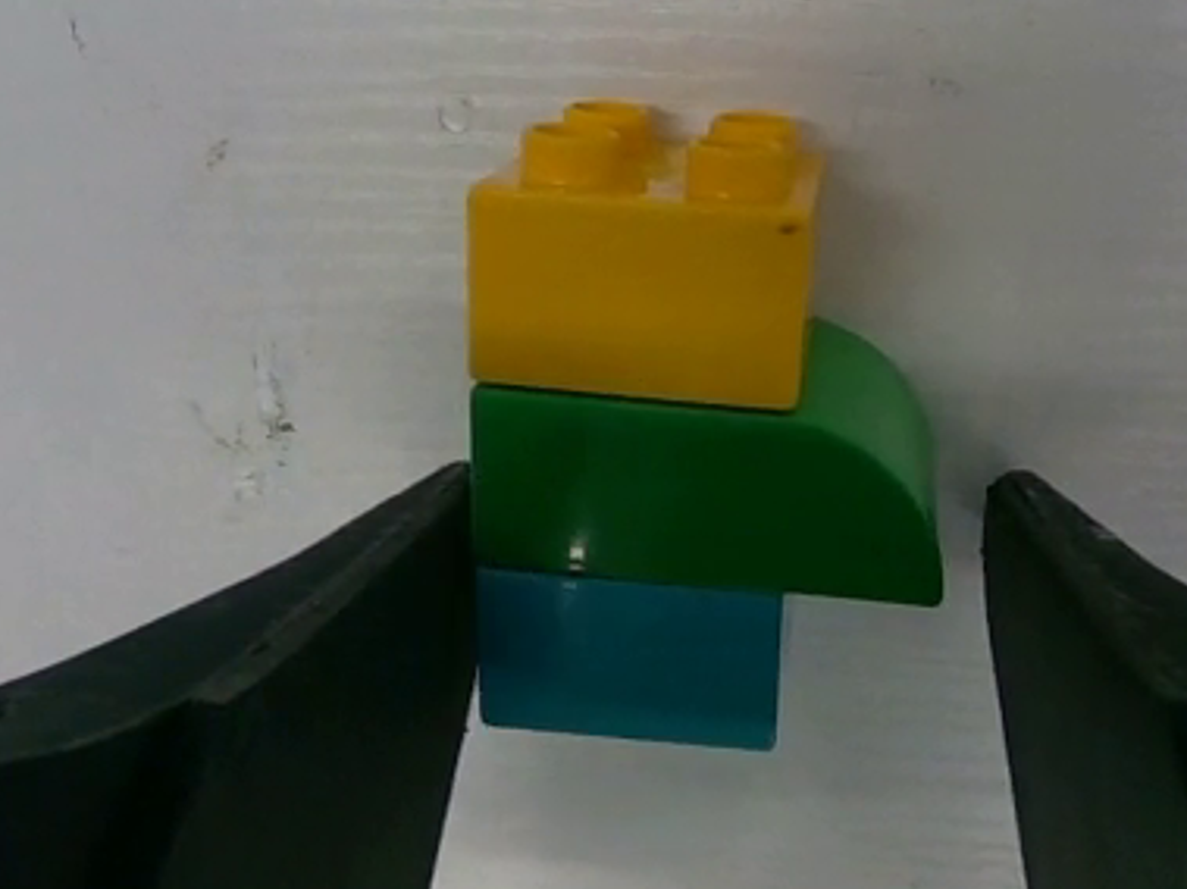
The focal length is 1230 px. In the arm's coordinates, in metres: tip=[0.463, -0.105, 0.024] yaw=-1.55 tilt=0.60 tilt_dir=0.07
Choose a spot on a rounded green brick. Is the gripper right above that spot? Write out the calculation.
Rounded green brick: at (709, 486)
Spot straight below the gripper: (731, 494)
Gap right in the picture ≈ 0.000 m
Gap up in the picture ≈ 0.013 m
Picture right, in the arm's axes = (cos(yaw), sin(yaw)) = (cos(-1.55), sin(-1.55)) = (0.021, -1.000)
Picture up, in the arm's axes = (-sin(yaw), cos(yaw)) = (1.000, 0.021)
Move = gap right * picture right + gap up * picture up = 0.000 * (0.021, -1.000) + 0.013 * (1.000, 0.021) = (0.013, 0.000) m
New position = tip + move = (0.463, -0.105) + (0.013, 0.000) = (0.476, -0.105) m
Distance to move = sqrt(0.013^2 + 0.000^2) = 0.013 m
Lined up (within 0.02 m)? 0.013 < 0.02, so yes
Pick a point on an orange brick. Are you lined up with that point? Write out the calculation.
Orange brick: at (649, 258)
Spot straight below the gripper: (731, 494)
Gap right in the picture ≈ -0.005 m
Gap up in the picture ≈ 0.035 m
Picture right, in the arm's axes = (cos(yaw), sin(yaw)) = (cos(-1.55), sin(-1.55)) = (0.021, -1.000)
Picture up, in the arm's axes = (-sin(yaw), cos(yaw)) = (1.000, 0.021)
Move = gap right * picture right + gap up * picture up = -0.005 * (0.021, -1.000) + 0.035 * (1.000, 0.021) = (0.035, 0.006) m
New position = tip + move = (0.463, -0.105) + (0.035, 0.006) = (0.498, -0.099) m
Distance to move = sqrt(0.035^2 + 0.006^2) = 0.036 m
Lined up (within 0.02 m)? 0.036 >= 0.02, so no
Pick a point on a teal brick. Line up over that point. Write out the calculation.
Teal brick: at (627, 658)
Spot straight below the gripper: (731, 494)
Gap right in the picture ≈ -0.009 m
Gap up in the picture ≈ -0.007 m
Picture right, in the arm's axes = (cos(yaw), sin(yaw)) = (cos(-1.55), sin(-1.55)) = (0.021, -1.000)
Picture up, in the arm's axes = (-sin(yaw), cos(yaw)) = (1.000, 0.021)
Move = gap right * picture right + gap up * picture up = -0.009 * (0.021, -1.000) + (-0.007) * (1.000, 0.021) = (-0.007, 0.009) m
New position = tip + move = (0.463, -0.105) + (-0.007, 0.009) = (0.456, -0.096) m
Distance to move = sqrt((-0.007)^2 + 0.009^2) = 0.011 m
Lined up before the move (within 0.02 m)? 0.011 < 0.02, so yes
